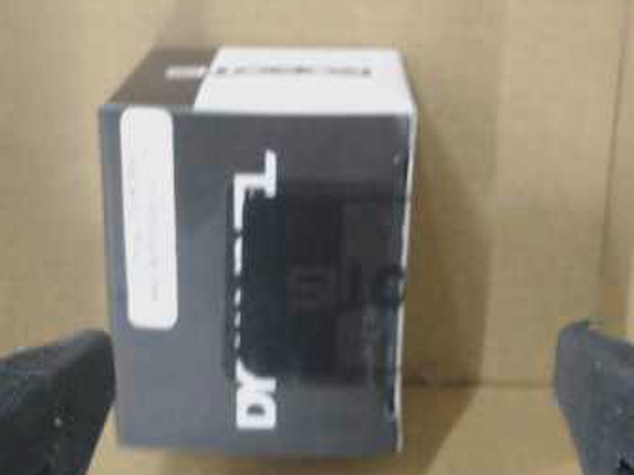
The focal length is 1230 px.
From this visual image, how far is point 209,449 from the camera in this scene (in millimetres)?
198

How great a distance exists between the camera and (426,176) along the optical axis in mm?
238

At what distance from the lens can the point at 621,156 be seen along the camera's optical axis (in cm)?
23.2

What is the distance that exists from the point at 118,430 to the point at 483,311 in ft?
0.274

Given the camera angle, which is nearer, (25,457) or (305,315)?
(25,457)

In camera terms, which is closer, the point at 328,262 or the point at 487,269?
the point at 328,262

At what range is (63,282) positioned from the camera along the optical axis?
247 millimetres

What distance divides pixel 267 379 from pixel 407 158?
0.042 metres

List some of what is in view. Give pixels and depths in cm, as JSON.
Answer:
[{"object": "box", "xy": [260, 252], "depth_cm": 18.7}]

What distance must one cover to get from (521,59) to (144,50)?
70mm

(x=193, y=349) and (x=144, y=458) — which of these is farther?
(x=144, y=458)

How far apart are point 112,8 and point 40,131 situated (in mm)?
28

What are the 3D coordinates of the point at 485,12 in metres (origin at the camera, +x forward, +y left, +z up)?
(0.229, -0.031, 0.041)

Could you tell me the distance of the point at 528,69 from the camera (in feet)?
0.760

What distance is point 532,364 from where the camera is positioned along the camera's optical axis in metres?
0.249

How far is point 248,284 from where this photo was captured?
0.621ft

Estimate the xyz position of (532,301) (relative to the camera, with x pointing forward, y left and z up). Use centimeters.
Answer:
(24.5, -4.3, -1.3)

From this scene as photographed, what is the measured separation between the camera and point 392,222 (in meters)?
0.186
